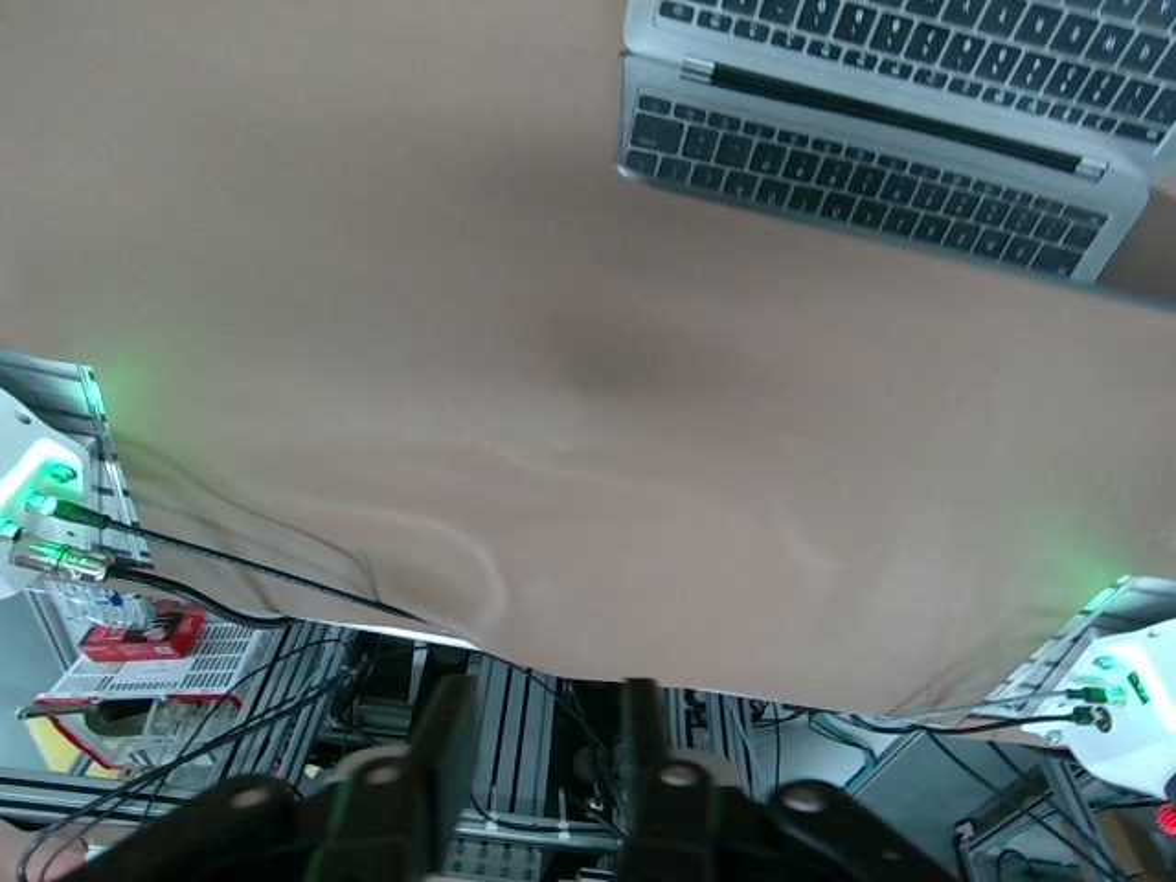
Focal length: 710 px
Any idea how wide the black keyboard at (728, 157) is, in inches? Approximately 1.6 inches.
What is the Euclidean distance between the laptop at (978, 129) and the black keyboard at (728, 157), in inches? Somewhere around 5.1 inches.
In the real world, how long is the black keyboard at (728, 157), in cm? 27.4 centimetres.
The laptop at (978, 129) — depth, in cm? About 37.0 centimetres from the camera.
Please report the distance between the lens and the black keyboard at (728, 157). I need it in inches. Depth: 15.2 inches.
